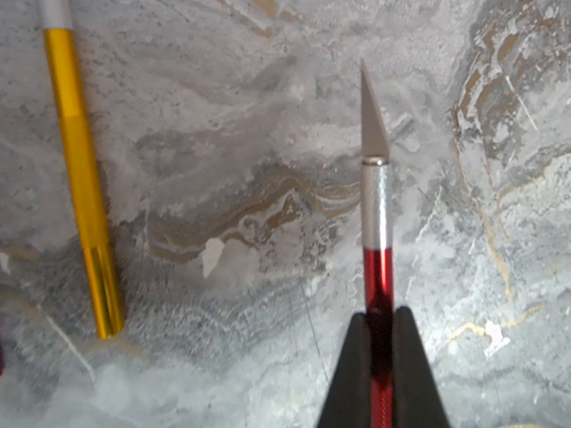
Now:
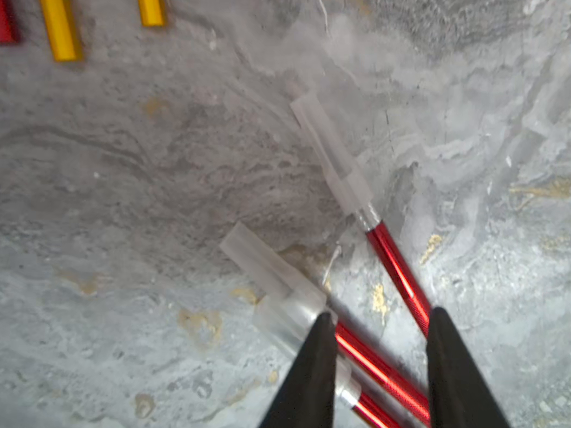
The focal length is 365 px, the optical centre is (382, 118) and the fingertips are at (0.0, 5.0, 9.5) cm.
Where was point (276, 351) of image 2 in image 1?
out of view
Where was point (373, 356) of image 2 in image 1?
out of view
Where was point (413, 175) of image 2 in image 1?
out of view
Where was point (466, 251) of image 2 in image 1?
out of view
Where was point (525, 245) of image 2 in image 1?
out of view
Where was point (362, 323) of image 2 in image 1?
out of view
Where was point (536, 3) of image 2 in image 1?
[317, 282]
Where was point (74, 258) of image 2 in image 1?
out of view
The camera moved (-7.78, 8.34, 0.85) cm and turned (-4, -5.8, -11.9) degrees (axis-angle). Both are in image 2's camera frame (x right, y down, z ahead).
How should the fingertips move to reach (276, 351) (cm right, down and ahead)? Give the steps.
Match in image 1: out of view, so can't triangulate
Estimated depth ≈ 13.3 cm
Right of the camera ≈ -3.9 cm
Down from the camera ≈ 7.9 cm
Offset = (right, down, depth) − fingertips = (-3.9, 7.9, 13.3) − (0.0, 5.0, 9.5) = (-3.9, 2.9, 3.8) cm
Is that point where the fingertips would close? no
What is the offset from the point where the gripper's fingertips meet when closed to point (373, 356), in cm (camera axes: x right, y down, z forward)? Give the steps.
Match in image 1: out of view, so can't triangulate
Estimated depth ≈ 13.3 cm
Right of the camera ≈ -0.3 cm
Down from the camera ≈ 8.1 cm
Offset = (right, down, depth) − fingertips = (-0.3, 8.1, 13.3) − (0.0, 5.0, 9.5) = (-0.3, 3.1, 3.8) cm
Is that point where the fingertips would close? no
